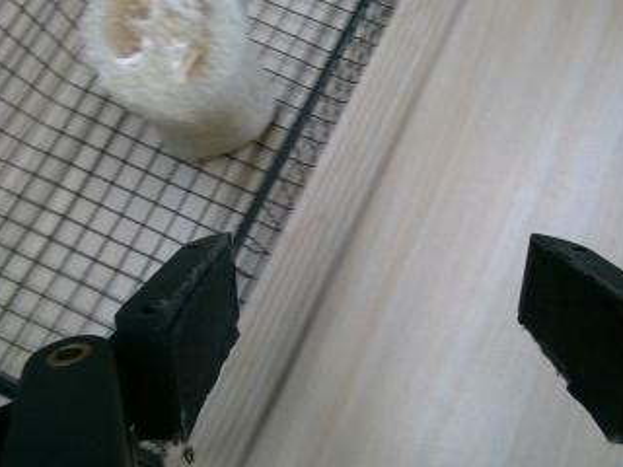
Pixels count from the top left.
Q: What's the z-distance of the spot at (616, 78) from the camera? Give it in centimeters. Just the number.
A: 22.7
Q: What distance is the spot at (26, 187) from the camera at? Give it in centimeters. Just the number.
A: 23.2
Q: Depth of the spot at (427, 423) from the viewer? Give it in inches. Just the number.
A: 7.9
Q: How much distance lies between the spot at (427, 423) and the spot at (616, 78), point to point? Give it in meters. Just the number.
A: 0.218
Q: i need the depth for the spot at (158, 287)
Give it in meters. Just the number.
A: 0.076
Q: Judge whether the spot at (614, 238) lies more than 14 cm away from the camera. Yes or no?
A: Yes
